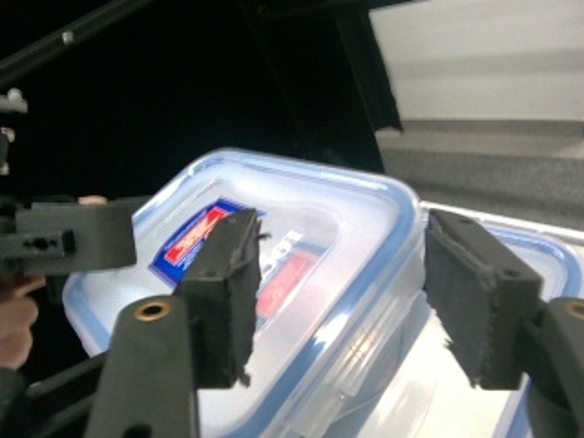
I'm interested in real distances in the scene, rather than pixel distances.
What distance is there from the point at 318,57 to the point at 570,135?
0.937 m

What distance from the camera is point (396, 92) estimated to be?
1.763m

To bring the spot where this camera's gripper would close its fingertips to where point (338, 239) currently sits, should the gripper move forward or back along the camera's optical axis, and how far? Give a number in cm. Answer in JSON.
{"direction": "forward", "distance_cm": 7.3}

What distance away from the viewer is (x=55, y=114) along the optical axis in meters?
1.016

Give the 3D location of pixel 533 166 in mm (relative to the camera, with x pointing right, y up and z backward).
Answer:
(835, 180, -1327)

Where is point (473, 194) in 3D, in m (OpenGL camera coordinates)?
(0.631, 0.086, -1.350)

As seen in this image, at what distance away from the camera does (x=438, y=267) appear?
0.092 m

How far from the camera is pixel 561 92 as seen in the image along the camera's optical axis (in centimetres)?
129.3

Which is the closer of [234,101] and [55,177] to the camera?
[55,177]

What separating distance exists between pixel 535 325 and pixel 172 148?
4.107 ft

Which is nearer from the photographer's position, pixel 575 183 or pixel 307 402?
pixel 307 402

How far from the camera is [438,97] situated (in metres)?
1.636

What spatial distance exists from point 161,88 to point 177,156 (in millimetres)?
202

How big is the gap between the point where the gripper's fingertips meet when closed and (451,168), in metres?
1.511

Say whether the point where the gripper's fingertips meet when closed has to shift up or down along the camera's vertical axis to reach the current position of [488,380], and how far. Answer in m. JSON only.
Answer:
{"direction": "down", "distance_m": 0.025}

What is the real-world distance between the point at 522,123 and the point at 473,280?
5.555ft

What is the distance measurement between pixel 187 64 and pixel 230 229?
1.236 metres

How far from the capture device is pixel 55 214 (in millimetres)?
142

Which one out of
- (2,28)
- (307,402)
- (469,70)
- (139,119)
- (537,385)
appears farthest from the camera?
(469,70)

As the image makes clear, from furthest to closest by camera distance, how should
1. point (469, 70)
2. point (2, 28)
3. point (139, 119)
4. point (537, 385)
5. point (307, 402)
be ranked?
1. point (469, 70)
2. point (139, 119)
3. point (2, 28)
4. point (307, 402)
5. point (537, 385)

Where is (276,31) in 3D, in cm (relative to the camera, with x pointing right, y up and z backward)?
(-4.9, 59.6, -126.3)

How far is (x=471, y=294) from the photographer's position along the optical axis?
0.255ft

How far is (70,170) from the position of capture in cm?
106.1

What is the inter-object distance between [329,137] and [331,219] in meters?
1.301

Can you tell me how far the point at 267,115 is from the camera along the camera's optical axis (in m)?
1.419

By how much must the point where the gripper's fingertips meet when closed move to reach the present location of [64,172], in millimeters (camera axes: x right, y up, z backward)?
(-604, 128, -942)
